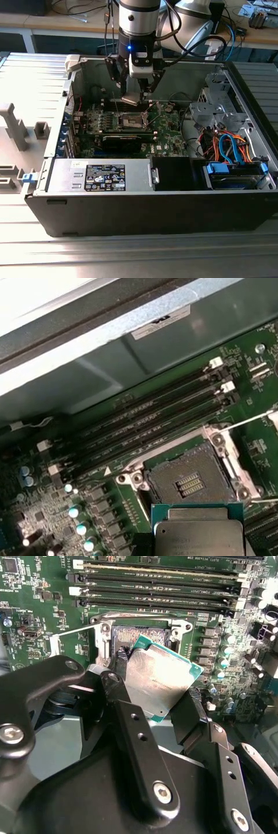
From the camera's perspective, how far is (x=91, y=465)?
10.37 inches

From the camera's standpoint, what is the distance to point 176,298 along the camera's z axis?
0.352 ft

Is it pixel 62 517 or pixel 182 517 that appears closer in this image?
pixel 182 517

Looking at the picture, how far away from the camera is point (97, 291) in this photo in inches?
4.37

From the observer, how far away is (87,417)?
265 millimetres

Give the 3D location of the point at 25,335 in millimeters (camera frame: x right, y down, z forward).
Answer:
(-39, -28, 115)

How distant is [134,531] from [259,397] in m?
0.147

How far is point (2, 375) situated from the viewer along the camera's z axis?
11.6 cm

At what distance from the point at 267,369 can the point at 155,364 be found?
93 mm

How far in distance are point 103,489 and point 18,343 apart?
0.168 m

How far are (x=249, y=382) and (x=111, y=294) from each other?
0.555 ft

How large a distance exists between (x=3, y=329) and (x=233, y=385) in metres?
0.210

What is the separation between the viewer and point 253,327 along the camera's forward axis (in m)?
0.244

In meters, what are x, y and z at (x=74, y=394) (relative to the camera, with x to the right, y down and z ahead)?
(-0.042, -0.015, 0.215)

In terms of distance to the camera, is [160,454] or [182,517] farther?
[160,454]

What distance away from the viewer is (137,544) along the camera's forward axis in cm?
13.9

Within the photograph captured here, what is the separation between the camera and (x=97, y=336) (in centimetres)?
11.2

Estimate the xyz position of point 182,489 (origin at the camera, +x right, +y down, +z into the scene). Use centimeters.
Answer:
(3.5, 5.8, 25.0)

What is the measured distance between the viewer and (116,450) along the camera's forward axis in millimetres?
261

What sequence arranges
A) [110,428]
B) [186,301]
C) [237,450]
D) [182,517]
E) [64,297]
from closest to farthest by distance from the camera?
[186,301] → [182,517] → [237,450] → [110,428] → [64,297]

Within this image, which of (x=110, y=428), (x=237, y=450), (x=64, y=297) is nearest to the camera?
(x=237, y=450)

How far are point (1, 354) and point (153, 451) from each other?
0.160 meters

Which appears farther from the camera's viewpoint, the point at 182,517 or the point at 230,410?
the point at 230,410
